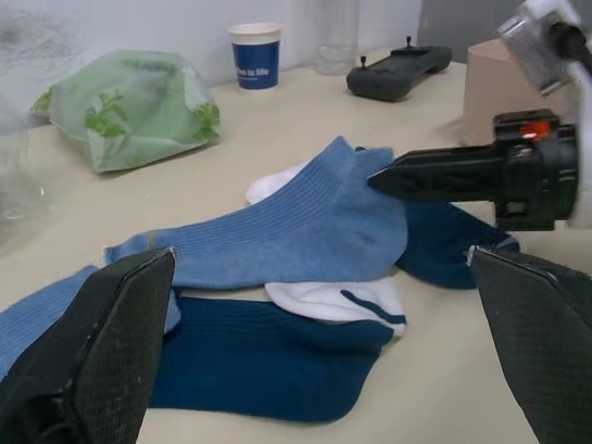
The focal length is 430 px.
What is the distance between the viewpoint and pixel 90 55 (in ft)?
1.885

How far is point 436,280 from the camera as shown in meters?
0.277

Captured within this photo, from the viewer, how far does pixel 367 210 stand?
29.2cm

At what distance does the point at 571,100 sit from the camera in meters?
0.221

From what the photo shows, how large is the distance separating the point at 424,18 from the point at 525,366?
97.8cm

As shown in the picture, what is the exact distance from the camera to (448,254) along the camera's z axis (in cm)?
29.6

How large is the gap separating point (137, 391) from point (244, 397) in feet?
0.473

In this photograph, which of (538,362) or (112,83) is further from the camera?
(112,83)

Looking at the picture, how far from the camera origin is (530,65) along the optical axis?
8.92 inches

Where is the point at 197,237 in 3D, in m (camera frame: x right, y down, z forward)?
(-0.073, 0.011, 0.315)

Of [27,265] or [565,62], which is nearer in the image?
[565,62]

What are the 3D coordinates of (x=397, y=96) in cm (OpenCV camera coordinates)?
(14.1, -17.6, 60.6)

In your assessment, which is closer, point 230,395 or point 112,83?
point 230,395

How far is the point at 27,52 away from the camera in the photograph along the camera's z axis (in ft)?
1.736

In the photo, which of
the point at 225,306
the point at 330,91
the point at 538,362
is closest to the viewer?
the point at 538,362

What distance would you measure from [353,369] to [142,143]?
31.9cm

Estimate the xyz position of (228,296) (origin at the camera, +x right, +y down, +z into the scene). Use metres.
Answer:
(-0.044, 0.048, 0.279)

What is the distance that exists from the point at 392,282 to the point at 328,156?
94mm

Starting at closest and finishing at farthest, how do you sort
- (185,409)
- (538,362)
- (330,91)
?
(538,362), (185,409), (330,91)

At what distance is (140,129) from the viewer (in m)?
0.432

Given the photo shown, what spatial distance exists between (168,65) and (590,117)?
0.408 m

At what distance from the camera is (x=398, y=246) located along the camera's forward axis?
295 millimetres

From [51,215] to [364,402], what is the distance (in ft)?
1.025
